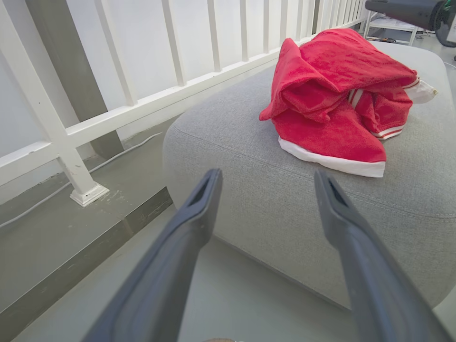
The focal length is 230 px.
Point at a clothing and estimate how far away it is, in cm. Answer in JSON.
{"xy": [336, 100], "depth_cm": 31.0}
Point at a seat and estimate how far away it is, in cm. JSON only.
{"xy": [289, 200], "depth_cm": 34.2}
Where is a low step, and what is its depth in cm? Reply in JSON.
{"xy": [76, 237], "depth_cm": 52.2}
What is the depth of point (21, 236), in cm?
51.8
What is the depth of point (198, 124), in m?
0.433
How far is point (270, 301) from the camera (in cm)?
49.6
